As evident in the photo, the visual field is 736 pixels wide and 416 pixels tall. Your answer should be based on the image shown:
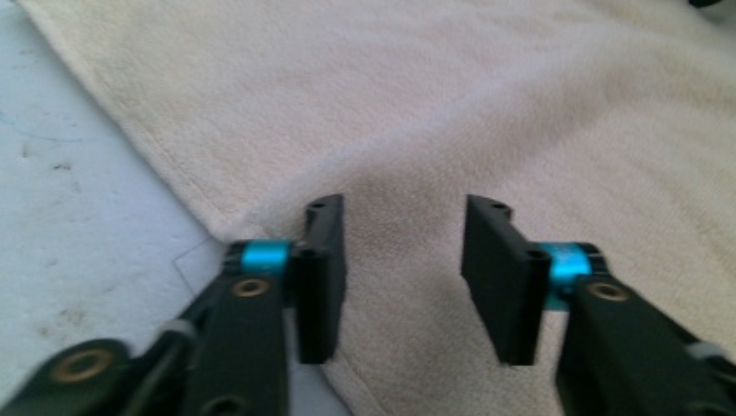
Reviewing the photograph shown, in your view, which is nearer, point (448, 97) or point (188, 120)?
point (188, 120)

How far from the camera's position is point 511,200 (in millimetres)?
131

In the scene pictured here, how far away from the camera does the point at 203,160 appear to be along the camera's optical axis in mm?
133

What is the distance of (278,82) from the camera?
0.521 ft

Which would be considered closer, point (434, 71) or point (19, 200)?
point (19, 200)

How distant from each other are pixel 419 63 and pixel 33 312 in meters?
0.17

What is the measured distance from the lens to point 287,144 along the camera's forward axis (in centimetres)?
14.2

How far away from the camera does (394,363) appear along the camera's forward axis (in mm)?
87

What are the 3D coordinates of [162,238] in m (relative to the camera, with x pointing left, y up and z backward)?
(0.064, -0.009, -0.116)

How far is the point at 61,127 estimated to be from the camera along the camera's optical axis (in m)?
0.13

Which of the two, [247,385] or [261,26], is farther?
[261,26]

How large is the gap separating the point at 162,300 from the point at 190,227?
2.4cm

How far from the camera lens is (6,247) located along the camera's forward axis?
0.360ft

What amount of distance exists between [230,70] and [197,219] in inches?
2.89

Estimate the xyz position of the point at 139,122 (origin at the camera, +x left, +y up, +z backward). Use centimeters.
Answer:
(8.5, 3.2, -13.9)

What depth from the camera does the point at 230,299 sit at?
66mm

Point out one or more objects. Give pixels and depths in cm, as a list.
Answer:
- mat (242, 137): 14.1 cm
- towel (434, 104): 16.4 cm

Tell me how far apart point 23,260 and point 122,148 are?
46mm
